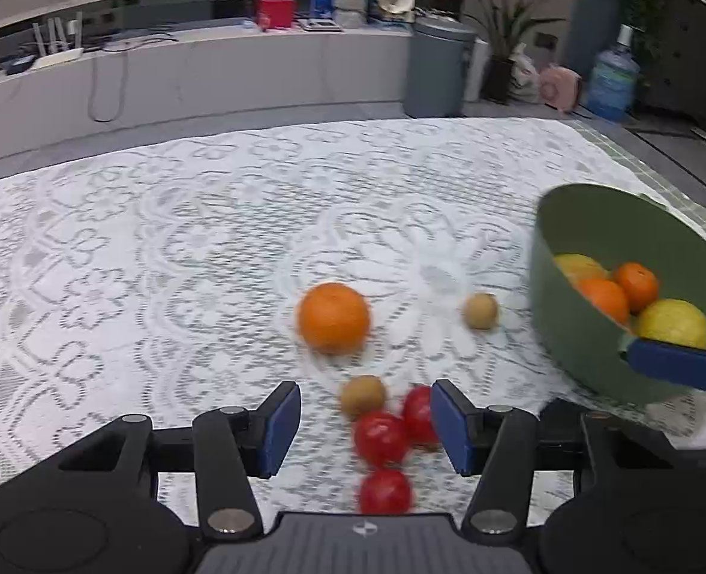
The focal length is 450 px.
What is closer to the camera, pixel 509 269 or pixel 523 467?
pixel 523 467

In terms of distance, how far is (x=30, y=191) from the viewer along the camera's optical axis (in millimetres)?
407

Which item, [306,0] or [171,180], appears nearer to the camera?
[171,180]

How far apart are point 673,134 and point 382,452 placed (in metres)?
3.116

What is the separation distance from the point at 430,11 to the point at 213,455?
7.132ft

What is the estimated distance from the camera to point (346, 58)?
5.238 feet

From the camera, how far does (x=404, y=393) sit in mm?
269

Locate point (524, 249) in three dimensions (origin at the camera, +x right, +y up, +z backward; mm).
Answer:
(159, 34, -393)

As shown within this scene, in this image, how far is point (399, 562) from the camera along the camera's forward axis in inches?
2.05

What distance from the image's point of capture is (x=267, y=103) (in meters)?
1.609

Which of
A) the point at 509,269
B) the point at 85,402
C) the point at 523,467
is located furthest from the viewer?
the point at 509,269

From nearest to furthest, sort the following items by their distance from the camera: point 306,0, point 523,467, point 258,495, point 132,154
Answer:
point 523,467 < point 258,495 < point 132,154 < point 306,0

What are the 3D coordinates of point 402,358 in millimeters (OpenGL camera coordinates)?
(32, -47, -289)

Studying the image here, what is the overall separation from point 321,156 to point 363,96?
55.02 inches

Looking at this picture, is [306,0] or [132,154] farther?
[306,0]

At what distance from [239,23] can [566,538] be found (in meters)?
1.946

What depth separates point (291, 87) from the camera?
160.1cm

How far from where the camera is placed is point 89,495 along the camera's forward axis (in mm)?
59

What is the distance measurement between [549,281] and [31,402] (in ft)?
1.121

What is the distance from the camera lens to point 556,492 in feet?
0.727

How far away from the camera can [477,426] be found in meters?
0.106

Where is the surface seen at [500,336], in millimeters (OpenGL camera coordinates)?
(107, -36, -313)

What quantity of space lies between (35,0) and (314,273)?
1.812 metres
